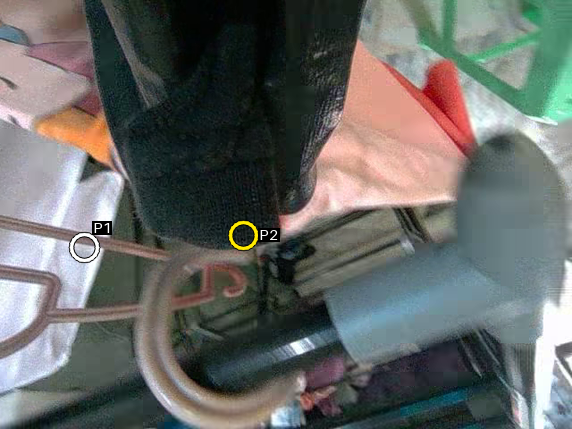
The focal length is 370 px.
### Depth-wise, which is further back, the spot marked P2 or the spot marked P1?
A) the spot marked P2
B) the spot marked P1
B)

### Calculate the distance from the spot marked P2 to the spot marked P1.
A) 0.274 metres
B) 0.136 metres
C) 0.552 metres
C)

